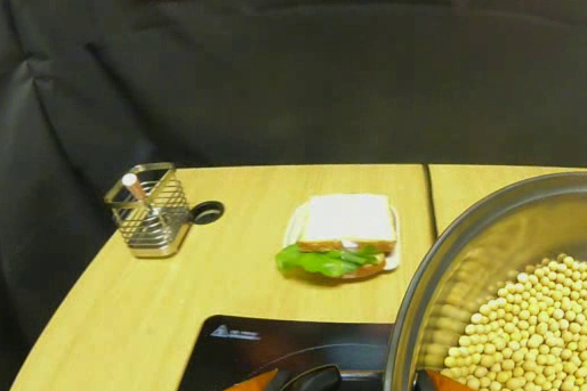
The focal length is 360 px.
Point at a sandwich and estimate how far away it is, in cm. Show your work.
Position in the image: (344, 243)
Edges: (294, 236), (396, 236)
Span in pixels = 396 - 294 = 102 px
Actual span ~ 11.1 cm
Distance = focal length * actual span / span in pixels = 360 * 11.1 / 102 = 39.2 cm
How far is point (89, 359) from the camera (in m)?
0.29
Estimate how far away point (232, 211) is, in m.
0.52
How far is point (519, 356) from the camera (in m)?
0.16
